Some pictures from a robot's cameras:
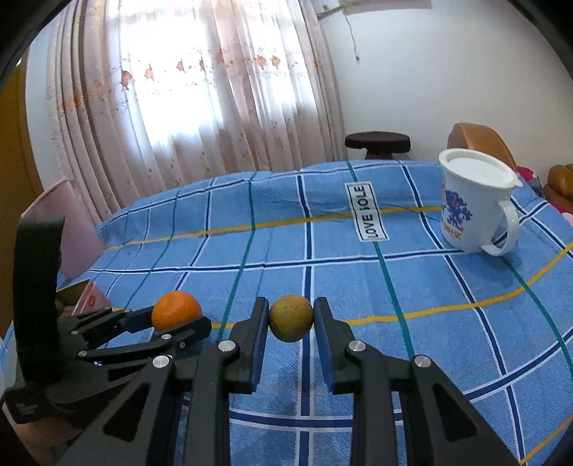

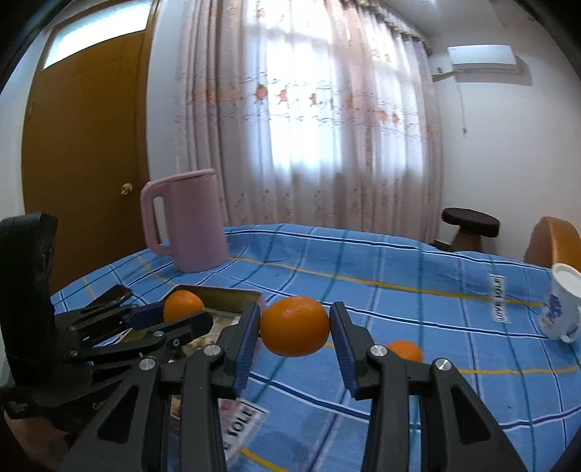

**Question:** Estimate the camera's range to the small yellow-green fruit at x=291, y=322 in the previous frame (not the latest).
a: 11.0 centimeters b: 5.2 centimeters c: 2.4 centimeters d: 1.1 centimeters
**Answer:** a: 11.0 centimeters

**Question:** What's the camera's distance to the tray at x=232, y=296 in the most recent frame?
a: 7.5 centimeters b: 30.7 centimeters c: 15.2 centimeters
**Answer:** b: 30.7 centimeters

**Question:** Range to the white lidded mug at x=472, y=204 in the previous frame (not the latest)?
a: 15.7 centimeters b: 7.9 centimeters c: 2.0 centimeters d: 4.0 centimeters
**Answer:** a: 15.7 centimeters

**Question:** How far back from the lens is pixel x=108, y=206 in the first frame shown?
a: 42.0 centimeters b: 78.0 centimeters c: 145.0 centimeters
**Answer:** b: 78.0 centimeters

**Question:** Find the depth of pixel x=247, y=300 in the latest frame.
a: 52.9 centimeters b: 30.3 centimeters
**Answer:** b: 30.3 centimeters

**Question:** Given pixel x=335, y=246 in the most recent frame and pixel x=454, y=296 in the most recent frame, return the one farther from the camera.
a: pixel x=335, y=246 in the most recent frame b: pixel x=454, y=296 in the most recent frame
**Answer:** a: pixel x=335, y=246 in the most recent frame

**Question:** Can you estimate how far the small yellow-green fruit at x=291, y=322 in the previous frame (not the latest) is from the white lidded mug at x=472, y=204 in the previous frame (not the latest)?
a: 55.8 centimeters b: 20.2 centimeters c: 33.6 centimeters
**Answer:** b: 20.2 centimeters

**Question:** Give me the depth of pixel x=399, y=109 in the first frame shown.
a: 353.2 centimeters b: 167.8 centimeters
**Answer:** b: 167.8 centimeters

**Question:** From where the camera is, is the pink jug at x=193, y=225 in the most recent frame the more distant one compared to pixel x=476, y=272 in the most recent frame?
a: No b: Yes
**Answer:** b: Yes

